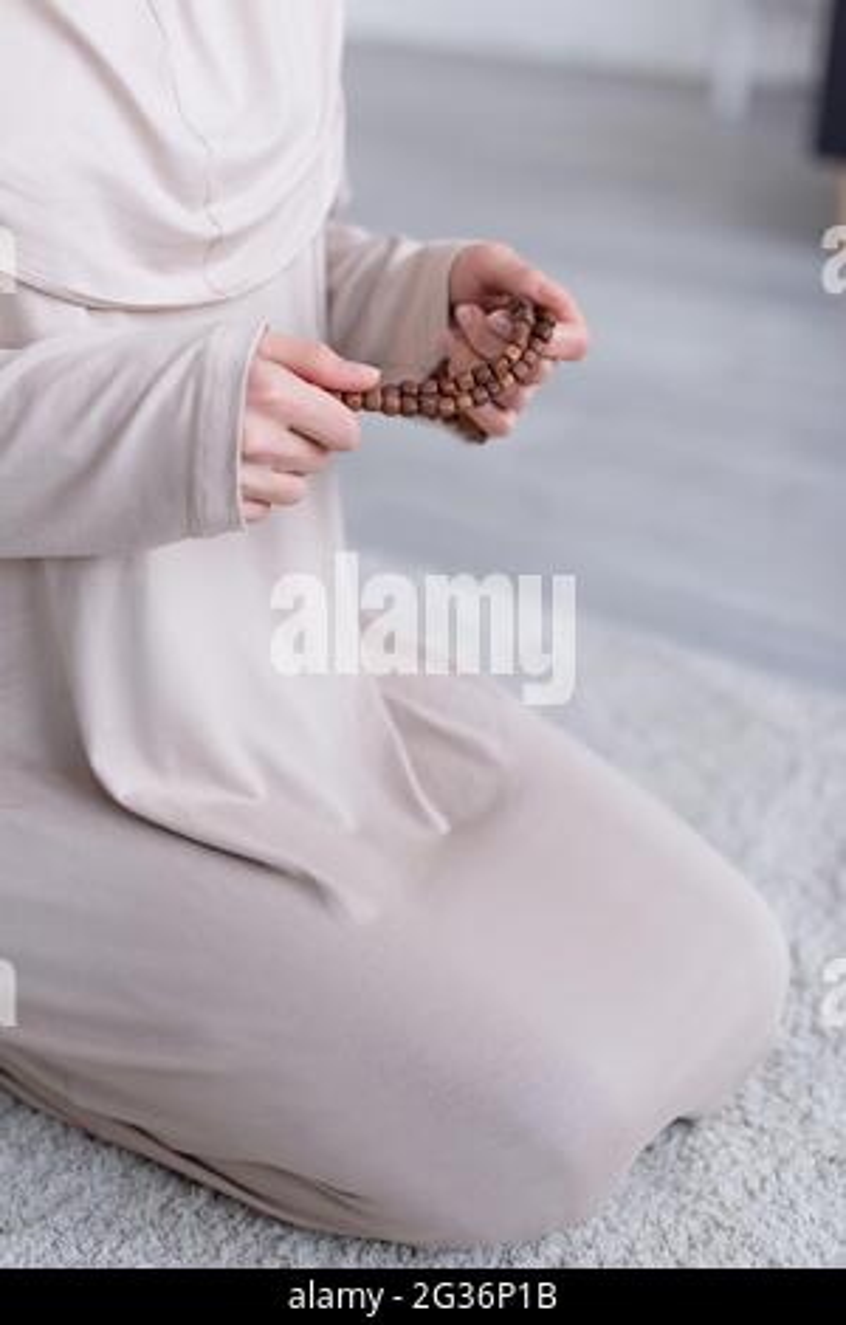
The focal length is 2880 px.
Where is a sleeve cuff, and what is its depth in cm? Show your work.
Position in the image: (224, 429)
Edge pixels: (210, 537), (235, 322)
Size in pixels = √((235 - 210)² + (537 - 322)²) = 216 px
Real size ≈ 10.3 cm
Distance = focal length · real size / size in pixels = 2880 · 10.3 / 216 = 137.3 cm
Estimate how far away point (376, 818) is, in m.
1.626
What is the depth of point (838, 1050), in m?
1.763
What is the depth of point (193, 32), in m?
1.455
